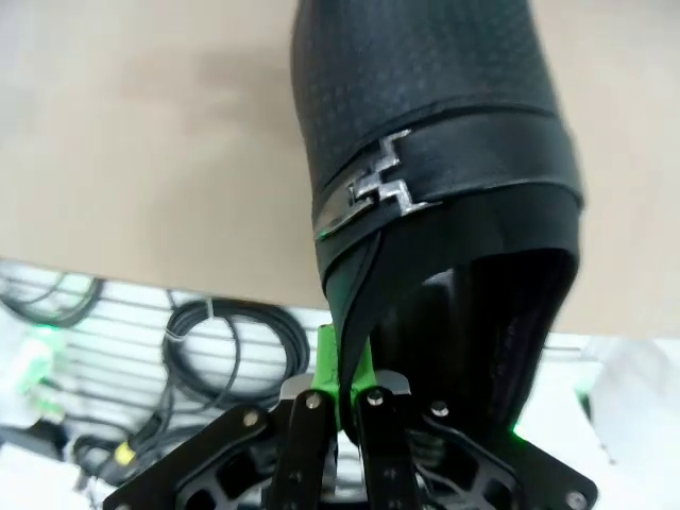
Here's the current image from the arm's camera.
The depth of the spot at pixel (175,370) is 438mm.
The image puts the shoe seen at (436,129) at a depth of 95mm.
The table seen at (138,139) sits 205mm from the camera.
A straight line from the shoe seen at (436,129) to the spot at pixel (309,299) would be 185mm long.
